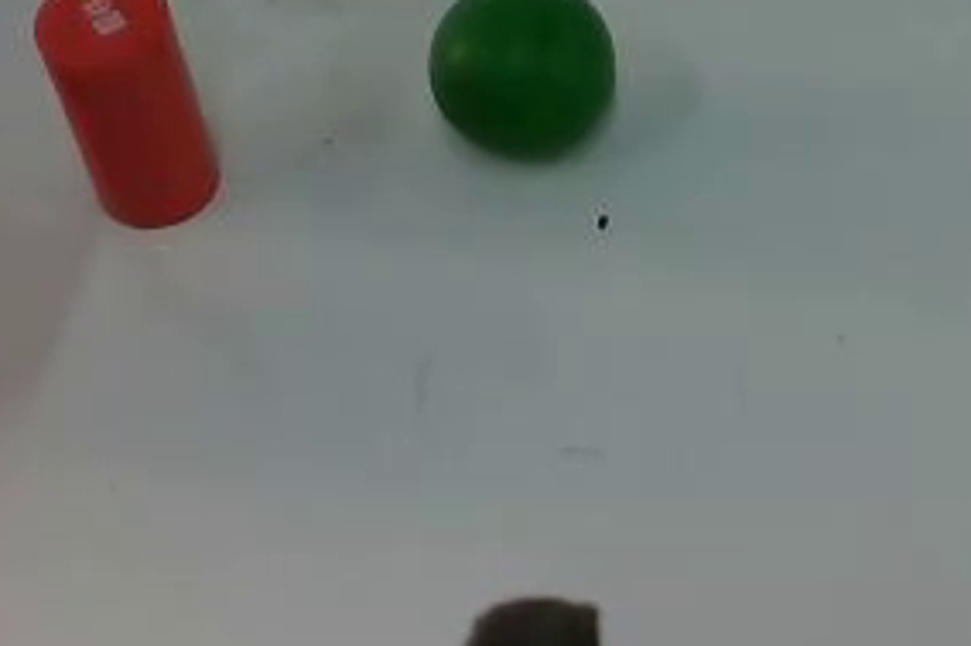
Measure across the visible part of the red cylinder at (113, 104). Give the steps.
Real size ≈ 2.8 cm
Edge pixels: (70, 119), (193, 79)
Apparent size = √((193 - 70)² + (119 - 79)²) = 129 px
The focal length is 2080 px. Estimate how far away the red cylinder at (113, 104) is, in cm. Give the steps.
Depth = focal length · real size / apparent size = 2080 · 2.8 / 129 = 45.1 cm
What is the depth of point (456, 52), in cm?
48.9
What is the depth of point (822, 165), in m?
0.507
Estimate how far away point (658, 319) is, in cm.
47.8
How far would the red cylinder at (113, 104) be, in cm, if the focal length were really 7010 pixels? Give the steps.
Depth = focal length · real size / apparent size = 7010 · 2.8 / 129 = 152.2 cm
